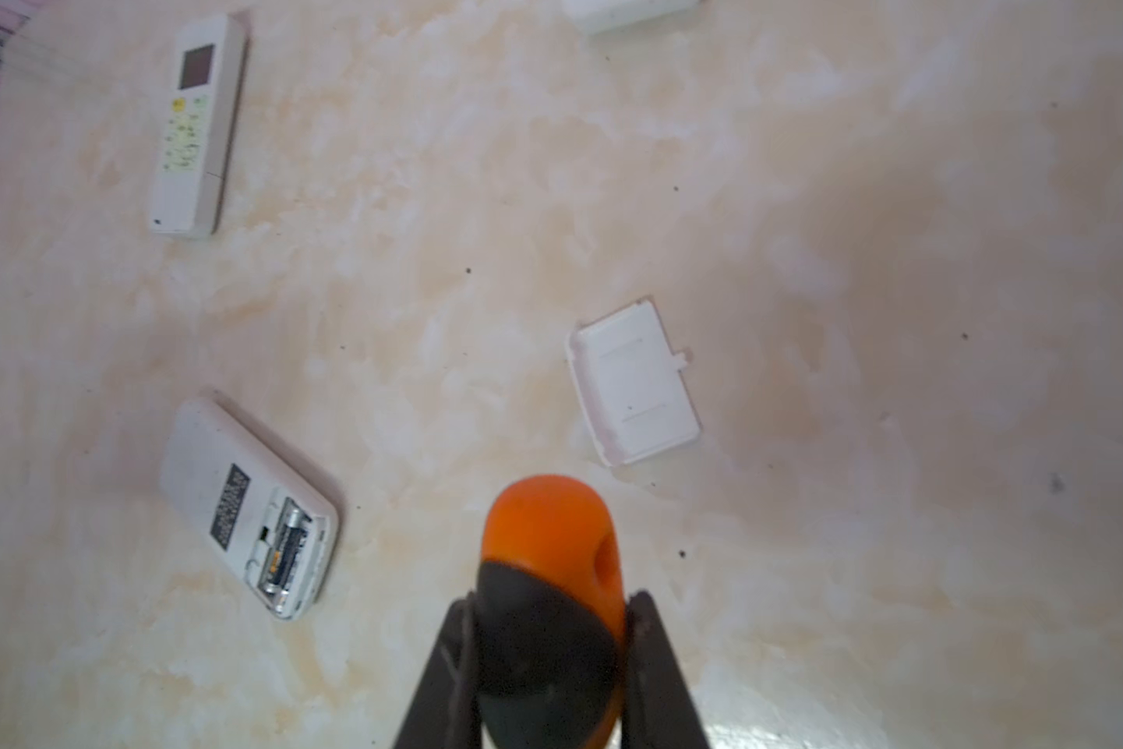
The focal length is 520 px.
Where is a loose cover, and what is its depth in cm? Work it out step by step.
Pixel: (635, 384)
Edge pixels: (579, 401), (687, 363)
Size in pixels = √((687 - 579)² + (401 - 363)²) = 114 px
True size ≈ 4.2 cm
Distance from the camera = focal length × true size / size in pixels = 520 × 4.2 / 114 = 19.2 cm
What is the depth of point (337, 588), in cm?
24.5
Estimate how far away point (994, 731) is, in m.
0.13
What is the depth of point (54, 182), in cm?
45.8
